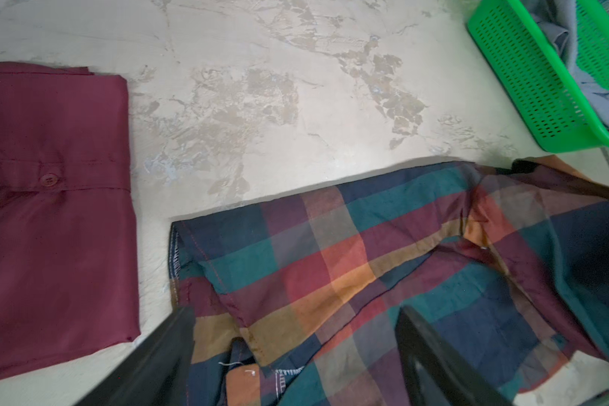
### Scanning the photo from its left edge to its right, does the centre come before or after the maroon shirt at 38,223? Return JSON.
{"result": "after"}

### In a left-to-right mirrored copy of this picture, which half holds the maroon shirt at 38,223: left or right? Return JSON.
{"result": "right"}

